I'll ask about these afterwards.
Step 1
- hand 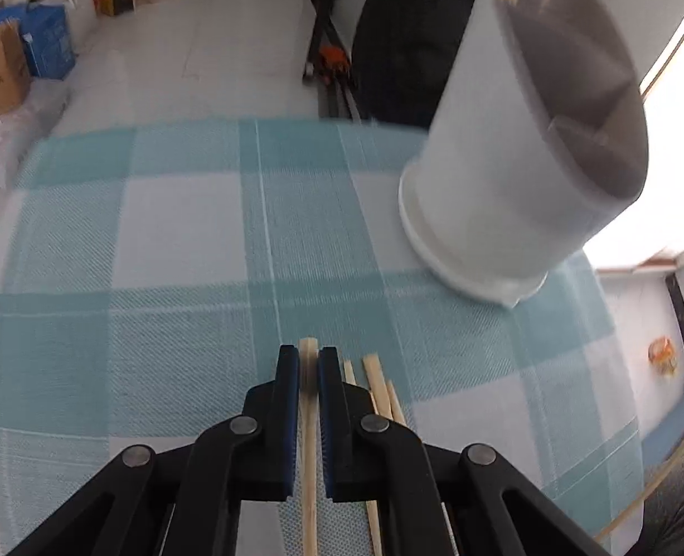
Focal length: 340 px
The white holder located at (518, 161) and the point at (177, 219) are 166 millimetres apart.
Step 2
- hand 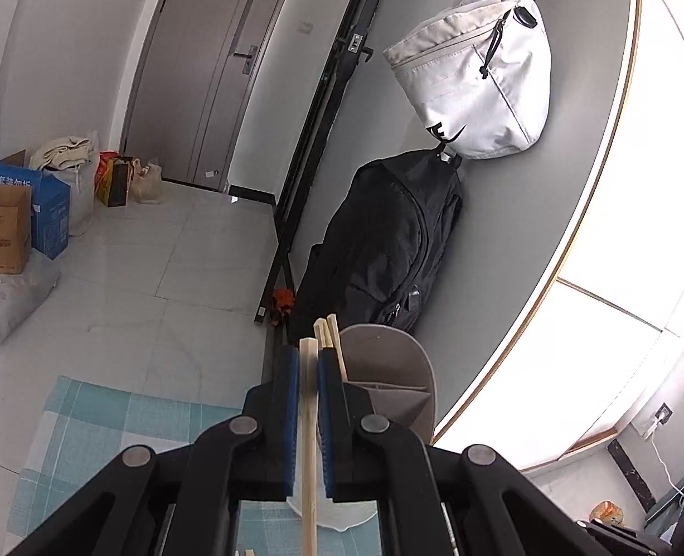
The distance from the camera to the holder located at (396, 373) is 305 millimetres.
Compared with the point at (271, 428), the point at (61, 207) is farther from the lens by 866 millimetres.
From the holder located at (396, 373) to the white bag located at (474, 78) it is 358 millimetres.
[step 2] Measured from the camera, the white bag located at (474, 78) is 354 millimetres away.
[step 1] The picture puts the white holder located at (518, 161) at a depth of 114 millimetres.
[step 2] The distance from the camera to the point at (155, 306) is 1054 millimetres.
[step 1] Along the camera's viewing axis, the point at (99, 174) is 165 millimetres out.
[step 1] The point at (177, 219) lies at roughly 168 millimetres from the camera.
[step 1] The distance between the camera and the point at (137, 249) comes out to 154 millimetres.
